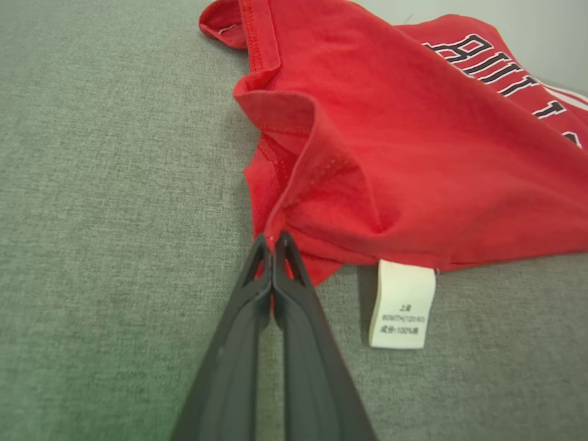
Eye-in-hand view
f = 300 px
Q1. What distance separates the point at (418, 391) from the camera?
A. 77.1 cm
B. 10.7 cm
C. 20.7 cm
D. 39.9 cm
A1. B.

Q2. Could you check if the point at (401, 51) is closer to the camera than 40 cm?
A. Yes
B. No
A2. A.

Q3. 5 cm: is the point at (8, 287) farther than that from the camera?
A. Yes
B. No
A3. A.

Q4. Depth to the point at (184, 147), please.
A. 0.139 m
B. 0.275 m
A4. A.

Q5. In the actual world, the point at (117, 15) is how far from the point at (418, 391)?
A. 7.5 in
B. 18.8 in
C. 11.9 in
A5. C.

